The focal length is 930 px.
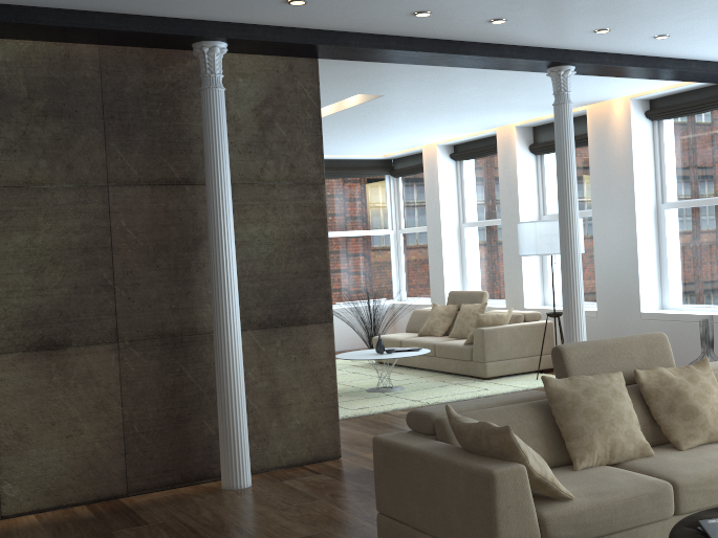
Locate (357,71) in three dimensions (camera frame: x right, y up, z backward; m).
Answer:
(-0.01, 1.64, -7.75)

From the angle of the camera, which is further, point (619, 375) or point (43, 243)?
point (43, 243)

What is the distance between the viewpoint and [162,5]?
5.51 meters

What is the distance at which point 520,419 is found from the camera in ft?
14.7

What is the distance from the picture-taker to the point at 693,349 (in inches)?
369

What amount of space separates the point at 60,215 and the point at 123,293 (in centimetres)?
62

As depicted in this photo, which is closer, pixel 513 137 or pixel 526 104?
pixel 526 104

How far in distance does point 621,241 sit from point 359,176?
18.2 feet

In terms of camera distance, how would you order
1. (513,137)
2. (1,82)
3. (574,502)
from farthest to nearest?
1. (513,137)
2. (1,82)
3. (574,502)

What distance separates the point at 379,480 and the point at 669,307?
652 cm

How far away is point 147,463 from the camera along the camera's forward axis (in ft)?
20.0

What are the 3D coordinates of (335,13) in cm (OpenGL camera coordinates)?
(-14, 161, -585)

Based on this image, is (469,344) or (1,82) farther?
(469,344)

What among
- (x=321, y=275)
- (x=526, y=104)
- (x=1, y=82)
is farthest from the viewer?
(x=526, y=104)

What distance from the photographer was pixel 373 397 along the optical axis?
9.46 meters

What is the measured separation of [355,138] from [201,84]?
598 cm

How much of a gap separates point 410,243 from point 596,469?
1060cm

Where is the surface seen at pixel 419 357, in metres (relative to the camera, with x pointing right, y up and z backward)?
(0.75, -1.08, -11.33)

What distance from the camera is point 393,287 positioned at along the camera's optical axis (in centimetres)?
1517

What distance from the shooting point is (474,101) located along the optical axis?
957 cm

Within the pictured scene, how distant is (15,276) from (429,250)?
28.2 ft

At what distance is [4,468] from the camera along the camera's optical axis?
18.7 ft

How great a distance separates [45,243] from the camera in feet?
19.1
